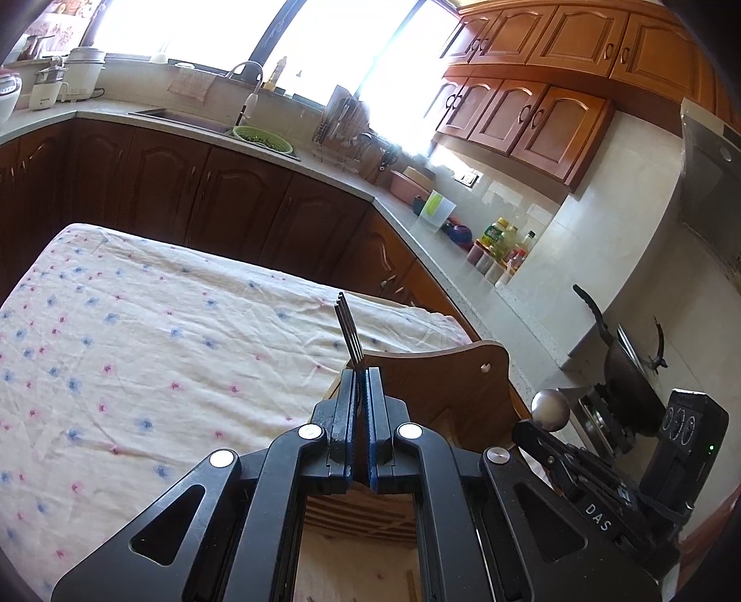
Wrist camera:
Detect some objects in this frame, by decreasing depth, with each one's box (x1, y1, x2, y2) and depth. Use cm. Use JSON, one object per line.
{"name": "green basin", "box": [232, 125, 293, 154], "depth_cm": 103.9}
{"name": "seasoning jar", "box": [466, 239, 485, 265], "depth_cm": 102.6}
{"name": "seasoning jar", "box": [476, 249, 495, 275], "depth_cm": 99.7}
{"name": "seasoning jar", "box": [485, 261, 505, 283], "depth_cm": 95.4}
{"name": "metal sink", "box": [130, 108, 301, 162], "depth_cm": 89.5}

